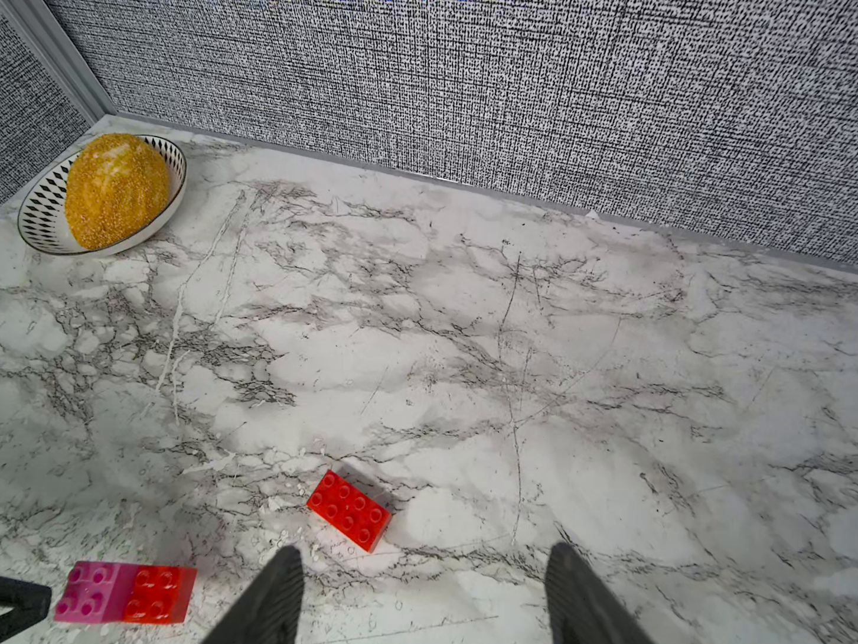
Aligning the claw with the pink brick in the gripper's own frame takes 21.1 centimeters left and 15.7 centimeters down.
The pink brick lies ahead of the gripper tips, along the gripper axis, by 9.7 centimeters.
